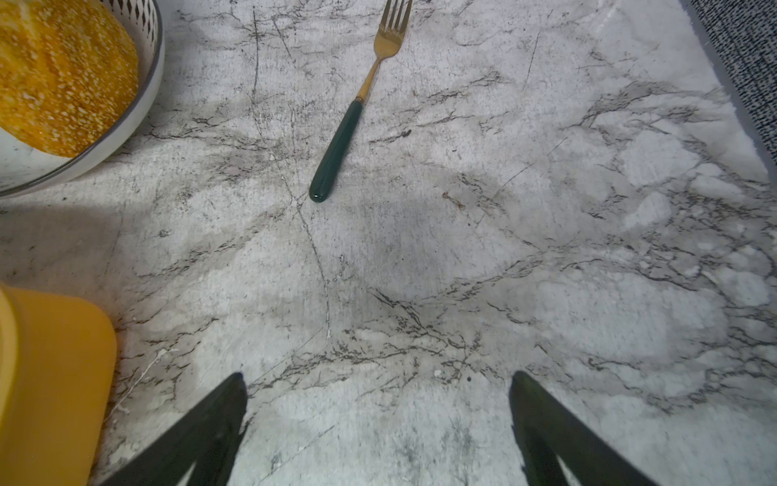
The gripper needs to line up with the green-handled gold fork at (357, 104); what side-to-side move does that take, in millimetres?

That's 20 millimetres to the left.

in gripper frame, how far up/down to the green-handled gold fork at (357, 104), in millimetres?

Go 78 millimetres up.

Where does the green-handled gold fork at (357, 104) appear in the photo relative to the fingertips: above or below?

The green-handled gold fork at (357, 104) appears above the fingertips in the photo.

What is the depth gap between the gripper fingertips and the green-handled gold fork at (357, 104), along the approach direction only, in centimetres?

Roughly 17.9 centimetres ahead of the tips.

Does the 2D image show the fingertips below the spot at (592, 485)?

No.

